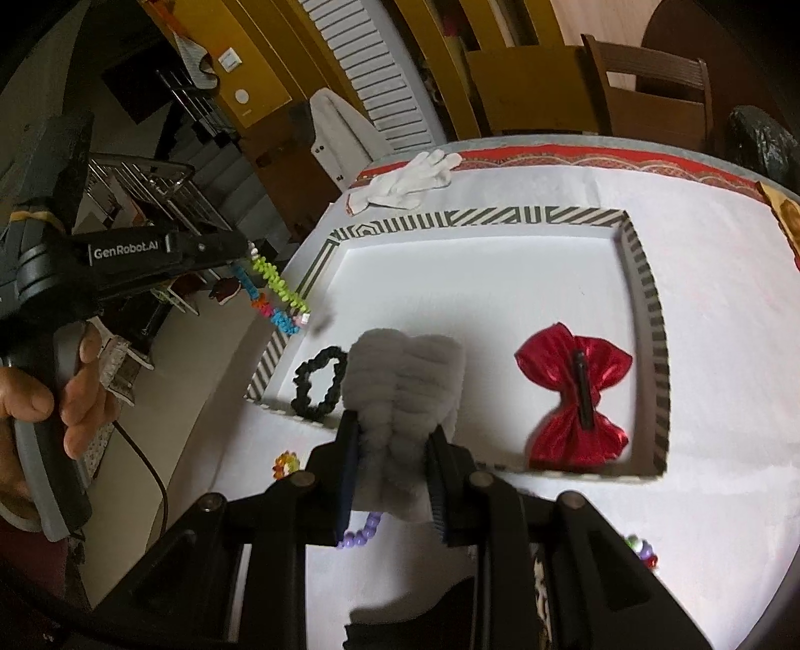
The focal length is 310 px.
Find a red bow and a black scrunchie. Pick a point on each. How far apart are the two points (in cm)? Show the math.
Red bow: pixel (562, 443), depth: about 15.8 cm
Black scrunchie: pixel (301, 405), depth: about 26.7 cm
Offset in the image plane: about 18.5 cm
Depth offset = 26.7 - 15.8 = 10.9 cm
Straight-line distance = sqrt(offset in the image plane^2 + depth offset^2) = sqrt(18.5^2 + 10.9^2) = 21.5 cm
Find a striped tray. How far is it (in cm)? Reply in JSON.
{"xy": [620, 310], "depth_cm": 19.2}
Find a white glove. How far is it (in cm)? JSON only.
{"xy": [393, 188], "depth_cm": 41.4}
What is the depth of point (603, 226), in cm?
21.8
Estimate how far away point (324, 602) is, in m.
0.167
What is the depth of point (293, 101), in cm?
76.8
